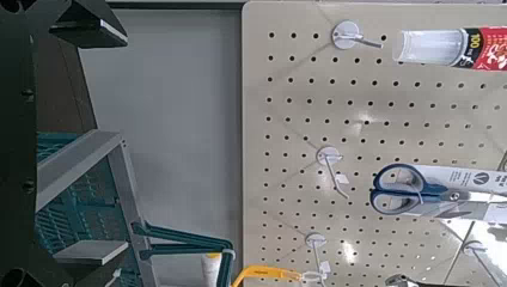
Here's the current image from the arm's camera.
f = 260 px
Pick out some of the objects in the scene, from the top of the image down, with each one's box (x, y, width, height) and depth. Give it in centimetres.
1. beige pegboard: [243, 1, 264, 286], 37.4 cm
2. white metal hook: [331, 20, 52, 29], 33.0 cm
3. clear plastic tube: [392, 26, 115, 45], 23.9 cm
4. teal wire basket: [35, 133, 108, 154], 30.5 cm
5. white metal hook: [317, 146, 32, 54], 40.2 cm
6. blue-handled scissors: [371, 164, 136, 51], 32.2 cm
7. yellow plastic tool: [231, 265, 72, 22], 42.0 cm

